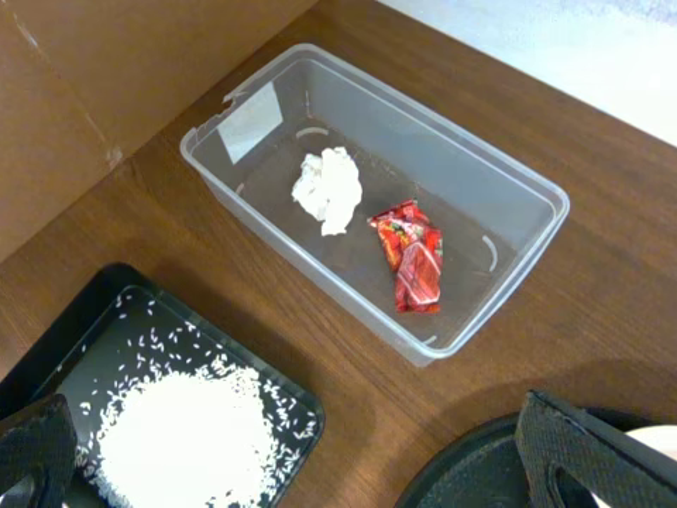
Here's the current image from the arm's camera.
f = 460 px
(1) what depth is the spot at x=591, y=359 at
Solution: 427 millimetres
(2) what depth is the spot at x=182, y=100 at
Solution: 567 millimetres
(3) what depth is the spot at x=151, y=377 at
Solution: 425 millimetres
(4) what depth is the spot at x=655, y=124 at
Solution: 525 millimetres
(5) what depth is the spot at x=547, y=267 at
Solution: 468 millimetres
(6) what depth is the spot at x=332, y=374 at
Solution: 427 millimetres
